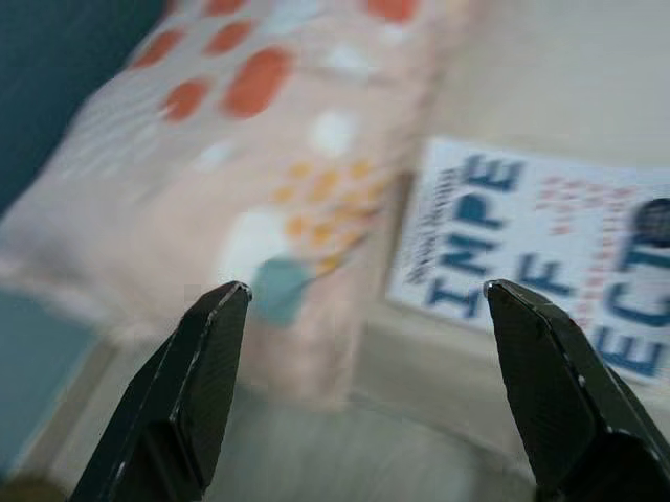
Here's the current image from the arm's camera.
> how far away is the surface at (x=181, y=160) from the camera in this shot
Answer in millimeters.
327 mm
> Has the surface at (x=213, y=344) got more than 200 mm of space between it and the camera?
no
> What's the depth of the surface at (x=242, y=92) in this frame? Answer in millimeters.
342 mm
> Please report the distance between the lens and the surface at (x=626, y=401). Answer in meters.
0.068 m
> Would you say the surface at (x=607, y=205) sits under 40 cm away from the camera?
yes
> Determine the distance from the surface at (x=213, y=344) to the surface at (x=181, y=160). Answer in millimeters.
276 mm
